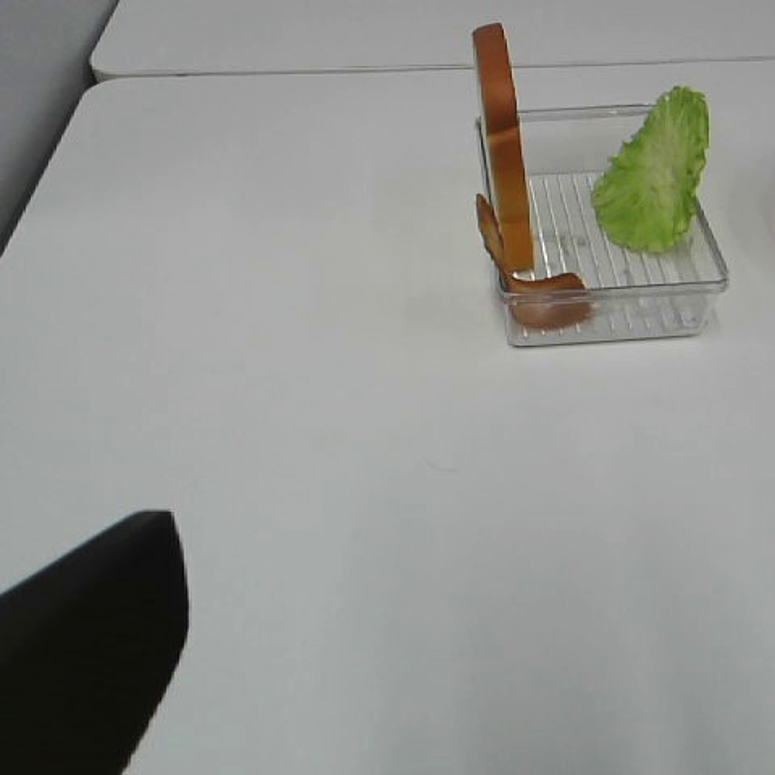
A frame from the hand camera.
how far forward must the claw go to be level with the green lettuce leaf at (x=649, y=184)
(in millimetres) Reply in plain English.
Still 434 mm.
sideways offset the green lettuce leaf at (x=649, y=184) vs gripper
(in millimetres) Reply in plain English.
105 mm to the right, approximately.
